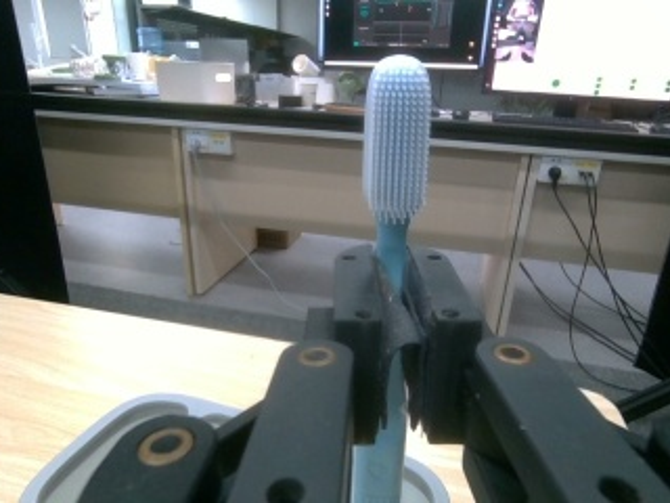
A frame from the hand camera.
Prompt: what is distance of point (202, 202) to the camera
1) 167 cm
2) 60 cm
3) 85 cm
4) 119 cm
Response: 1

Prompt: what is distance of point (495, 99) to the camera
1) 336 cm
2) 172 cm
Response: 2

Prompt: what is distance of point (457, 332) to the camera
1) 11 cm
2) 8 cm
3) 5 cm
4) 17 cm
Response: 2

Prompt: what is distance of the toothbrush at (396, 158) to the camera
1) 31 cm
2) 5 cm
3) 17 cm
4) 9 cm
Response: 4

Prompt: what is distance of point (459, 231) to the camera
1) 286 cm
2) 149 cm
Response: 2

